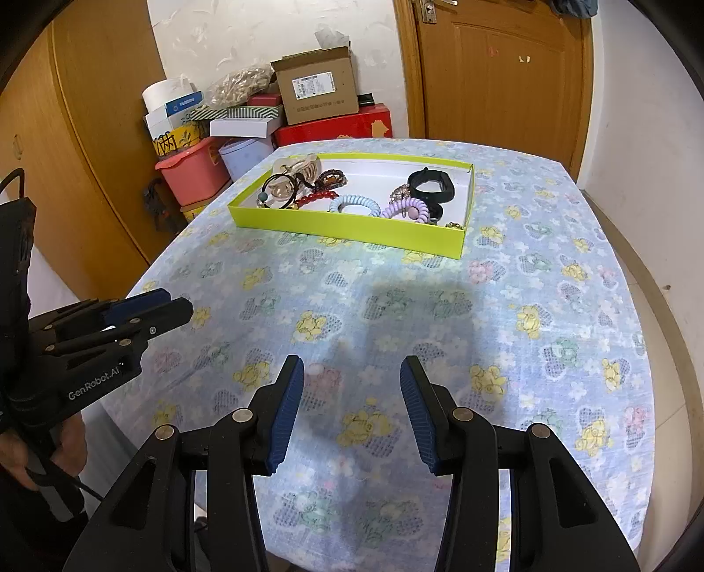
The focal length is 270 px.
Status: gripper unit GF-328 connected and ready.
Please compare the black wristband at (430,185) and the lime-green box at (348,228) and say which is nearer to the camera. Answer: the lime-green box
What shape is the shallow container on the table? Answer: Rectangular
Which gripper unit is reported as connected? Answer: GF-328
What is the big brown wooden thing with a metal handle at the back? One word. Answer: Door
What's the spatial distance between the lime-green box at (348,228) and the black wristband at (430,185) in mm? Answer: 145 millimeters
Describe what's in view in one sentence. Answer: Black gripper jaws reach over a table with a blue patterned cloth, with a shallow tray of bracelets and bands on it and stacked boxes and a wooden door behind.
